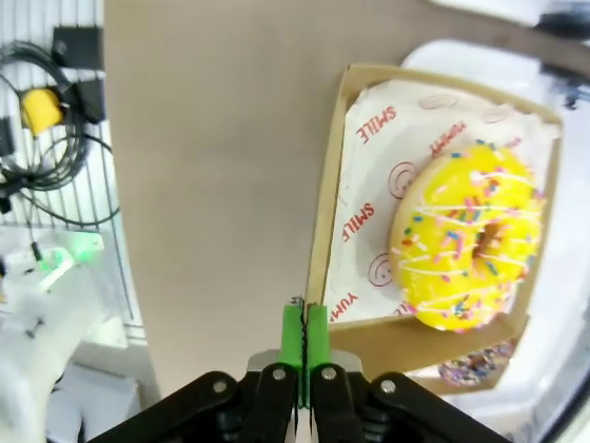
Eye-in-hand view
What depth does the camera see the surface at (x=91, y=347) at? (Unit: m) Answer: The camera is 1.653 metres from the surface at (x=91, y=347).
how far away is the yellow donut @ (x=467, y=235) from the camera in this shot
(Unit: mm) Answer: I'd estimate 160 millimetres.
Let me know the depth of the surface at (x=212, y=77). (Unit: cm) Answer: 30.5 centimetres.
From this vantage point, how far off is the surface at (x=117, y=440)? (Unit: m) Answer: Maybe 0.077 metres.
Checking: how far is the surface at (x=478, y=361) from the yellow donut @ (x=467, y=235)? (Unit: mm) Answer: Roughly 300 millimetres in a straight line.
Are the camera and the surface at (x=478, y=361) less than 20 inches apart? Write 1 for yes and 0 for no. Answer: 1
